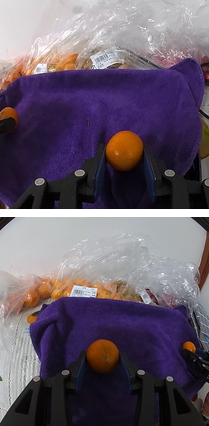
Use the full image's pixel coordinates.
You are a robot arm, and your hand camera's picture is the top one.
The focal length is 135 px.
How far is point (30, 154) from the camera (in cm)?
14.0
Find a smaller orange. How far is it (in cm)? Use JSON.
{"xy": [124, 151], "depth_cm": 10.3}
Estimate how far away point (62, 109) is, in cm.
18.9
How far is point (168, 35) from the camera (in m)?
0.188
